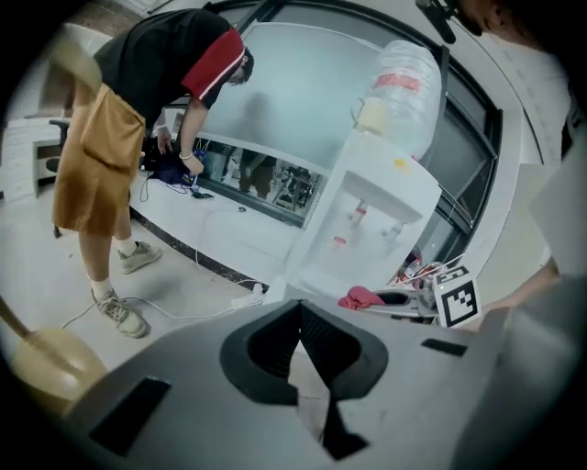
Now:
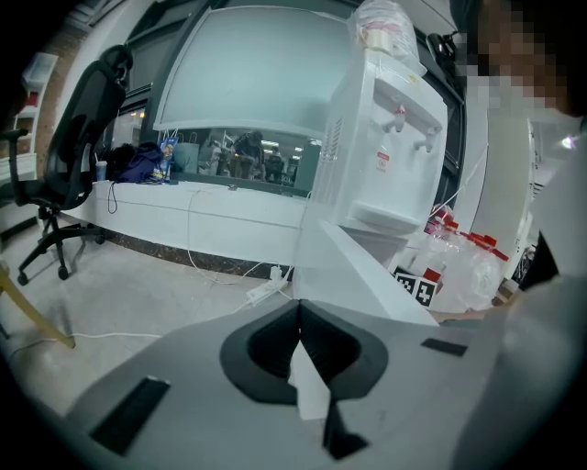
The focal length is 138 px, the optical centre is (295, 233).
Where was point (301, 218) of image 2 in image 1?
[288, 252]
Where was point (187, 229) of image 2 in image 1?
[200, 235]
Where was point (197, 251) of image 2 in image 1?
[203, 253]
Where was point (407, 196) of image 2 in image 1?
[359, 274]
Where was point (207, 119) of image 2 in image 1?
[237, 138]
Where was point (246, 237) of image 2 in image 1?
[241, 255]
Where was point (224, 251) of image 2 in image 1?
[223, 260]
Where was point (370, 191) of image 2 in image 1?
[321, 264]
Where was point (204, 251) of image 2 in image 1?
[208, 255]
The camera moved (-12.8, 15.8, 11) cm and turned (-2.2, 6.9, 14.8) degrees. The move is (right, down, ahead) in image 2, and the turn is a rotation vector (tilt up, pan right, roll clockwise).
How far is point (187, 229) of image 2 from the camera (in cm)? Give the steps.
In image 1: (200, 235)
Lens distortion: too large to triangulate
Estimated depth ≈ 53.1 cm
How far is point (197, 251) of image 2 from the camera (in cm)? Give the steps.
In image 1: (203, 253)
Lens distortion: too large to triangulate
Estimated depth ≈ 56.9 cm
